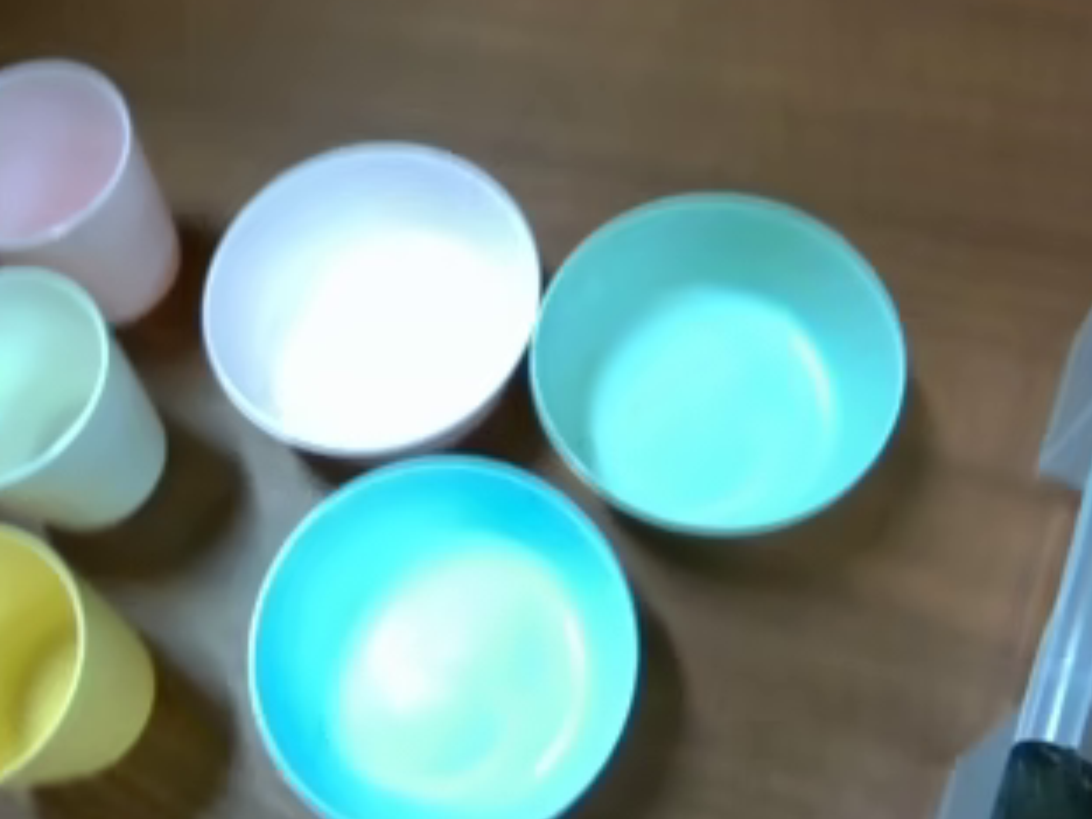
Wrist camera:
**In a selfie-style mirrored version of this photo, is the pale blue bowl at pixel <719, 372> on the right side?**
No

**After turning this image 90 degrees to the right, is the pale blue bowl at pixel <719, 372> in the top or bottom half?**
Bottom

